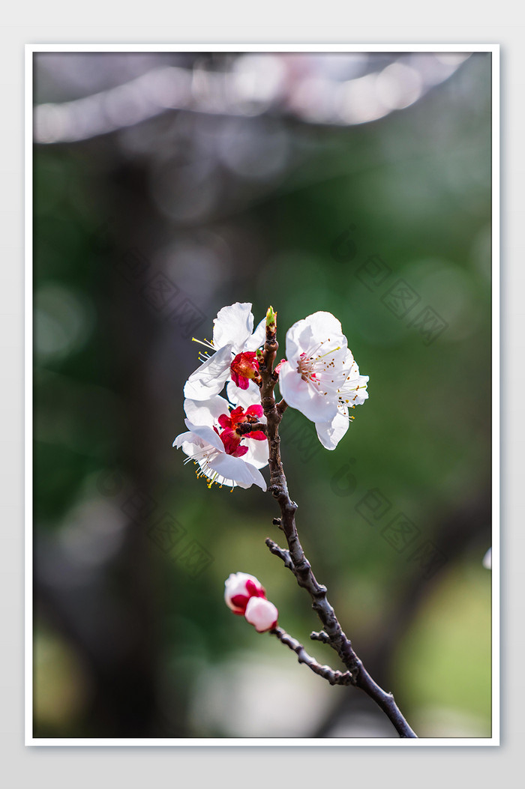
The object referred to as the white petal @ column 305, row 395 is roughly 1.6 cm long.
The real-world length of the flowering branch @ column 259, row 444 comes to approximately 10.9 cm.
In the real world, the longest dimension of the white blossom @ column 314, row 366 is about 2.6 cm.
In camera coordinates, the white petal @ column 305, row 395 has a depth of 18.2 cm.
